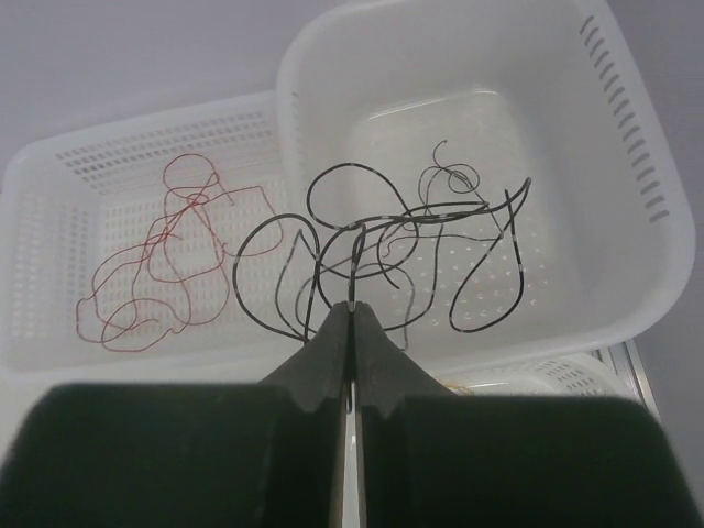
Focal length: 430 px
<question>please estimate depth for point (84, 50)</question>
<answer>~39.6 centimetres.</answer>
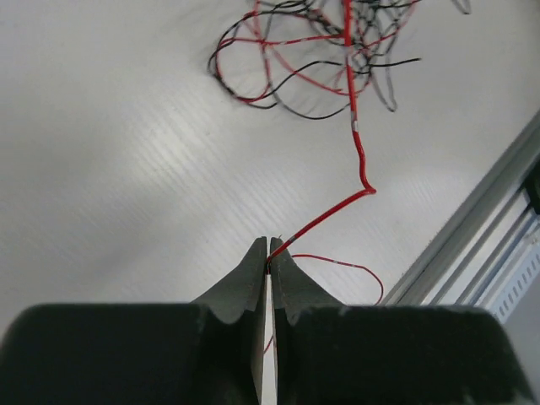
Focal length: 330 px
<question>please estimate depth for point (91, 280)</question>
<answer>~19.6 centimetres.</answer>
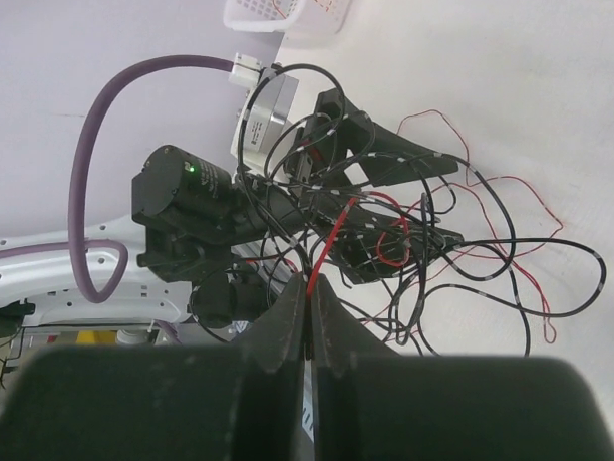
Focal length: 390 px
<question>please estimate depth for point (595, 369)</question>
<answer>~32.4 centimetres.</answer>
